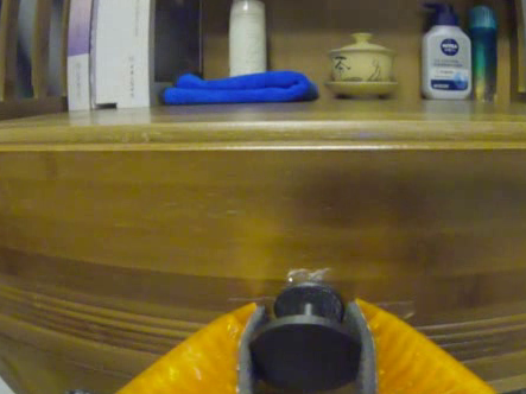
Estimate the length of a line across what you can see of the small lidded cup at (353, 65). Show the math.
True span: about 6.9 cm
Endpoints: (330, 65), (393, 65)
Span in the image = 393 - 330 = 63 px
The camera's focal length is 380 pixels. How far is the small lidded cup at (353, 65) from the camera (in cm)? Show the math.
Depth = focal length * true span / span in the image = 380 * 6.9 / 63 = 41.6 cm
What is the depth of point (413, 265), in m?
0.133
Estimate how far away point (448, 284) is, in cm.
13.4
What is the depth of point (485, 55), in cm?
44.6
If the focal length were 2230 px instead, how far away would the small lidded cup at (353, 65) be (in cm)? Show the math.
Depth = focal length * true span / span in the image = 2230 * 6.9 / 63 = 244.2 cm
